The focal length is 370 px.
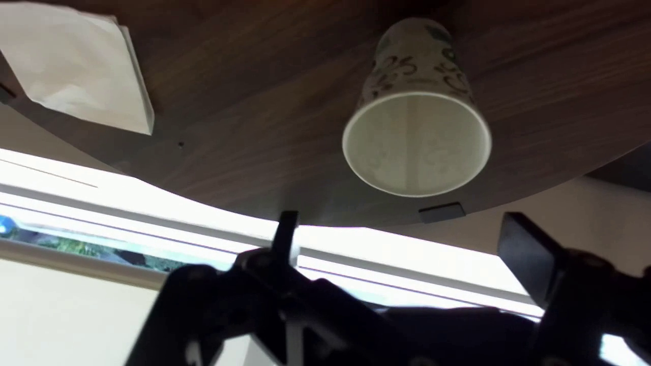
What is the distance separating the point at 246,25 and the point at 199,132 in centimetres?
15.6

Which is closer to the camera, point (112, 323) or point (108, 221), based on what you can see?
point (112, 323)

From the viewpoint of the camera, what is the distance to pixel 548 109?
33.0 centimetres

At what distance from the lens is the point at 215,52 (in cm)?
33.8

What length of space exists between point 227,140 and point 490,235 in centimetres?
66.5

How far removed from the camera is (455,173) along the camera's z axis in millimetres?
232

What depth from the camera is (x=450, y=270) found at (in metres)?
0.907

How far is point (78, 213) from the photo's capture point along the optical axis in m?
0.947

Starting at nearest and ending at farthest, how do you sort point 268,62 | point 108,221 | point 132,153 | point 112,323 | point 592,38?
point 592,38 < point 268,62 < point 132,153 < point 112,323 < point 108,221

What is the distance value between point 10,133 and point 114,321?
452 mm

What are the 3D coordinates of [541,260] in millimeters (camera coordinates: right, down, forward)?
(74, 26, 129)

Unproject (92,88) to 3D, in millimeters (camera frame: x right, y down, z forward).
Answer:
(-247, -101, 392)

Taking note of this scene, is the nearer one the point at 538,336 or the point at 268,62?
the point at 538,336

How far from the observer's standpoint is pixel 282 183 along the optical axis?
47.1cm

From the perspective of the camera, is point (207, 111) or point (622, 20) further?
point (207, 111)

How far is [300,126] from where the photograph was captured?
15.46 inches

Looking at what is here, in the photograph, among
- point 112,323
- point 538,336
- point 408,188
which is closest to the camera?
point 538,336

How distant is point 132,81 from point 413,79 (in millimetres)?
303

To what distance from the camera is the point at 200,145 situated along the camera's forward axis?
0.442 metres

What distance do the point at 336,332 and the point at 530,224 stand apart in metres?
0.099

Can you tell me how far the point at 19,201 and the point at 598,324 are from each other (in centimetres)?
119.7

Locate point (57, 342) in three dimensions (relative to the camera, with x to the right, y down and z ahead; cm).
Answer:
(-53.6, 31.3, 74.0)

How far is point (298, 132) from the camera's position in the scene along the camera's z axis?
15.72 inches
